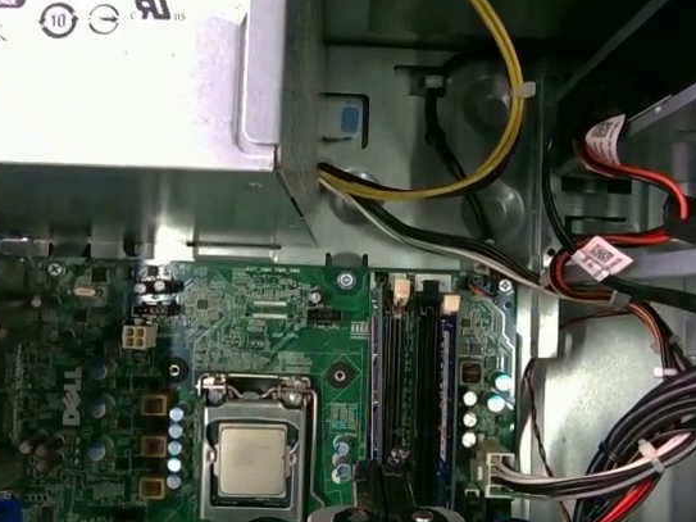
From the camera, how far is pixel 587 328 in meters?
0.248

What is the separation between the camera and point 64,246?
23.9 cm

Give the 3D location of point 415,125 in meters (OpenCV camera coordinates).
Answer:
(0.033, -0.066, 0.249)

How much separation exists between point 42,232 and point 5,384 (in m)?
0.073

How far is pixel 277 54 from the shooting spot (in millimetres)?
93

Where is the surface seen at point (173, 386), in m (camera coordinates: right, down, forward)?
(-0.079, 0.057, 0.228)

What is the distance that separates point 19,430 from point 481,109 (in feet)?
0.862

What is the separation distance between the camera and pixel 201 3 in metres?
0.093

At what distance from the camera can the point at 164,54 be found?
93 mm

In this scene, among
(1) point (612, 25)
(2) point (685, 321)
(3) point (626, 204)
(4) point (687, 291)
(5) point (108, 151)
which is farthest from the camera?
(3) point (626, 204)

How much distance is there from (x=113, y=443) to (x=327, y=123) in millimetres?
178

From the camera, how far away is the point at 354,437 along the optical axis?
0.746 ft

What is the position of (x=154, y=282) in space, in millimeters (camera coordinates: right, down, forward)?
(-87, 10, 229)

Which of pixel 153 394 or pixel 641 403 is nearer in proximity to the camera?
pixel 641 403

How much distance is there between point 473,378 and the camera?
0.729ft

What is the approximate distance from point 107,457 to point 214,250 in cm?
10.6

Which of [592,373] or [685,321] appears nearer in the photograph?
[685,321]

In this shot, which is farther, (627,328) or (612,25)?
(627,328)

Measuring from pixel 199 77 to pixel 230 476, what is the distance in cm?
18.2

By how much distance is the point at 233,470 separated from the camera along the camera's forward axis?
0.220 meters

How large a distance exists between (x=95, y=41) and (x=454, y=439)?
0.628 feet

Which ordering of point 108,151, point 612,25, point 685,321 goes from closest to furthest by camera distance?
point 108,151
point 685,321
point 612,25

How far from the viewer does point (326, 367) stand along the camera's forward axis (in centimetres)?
23.0
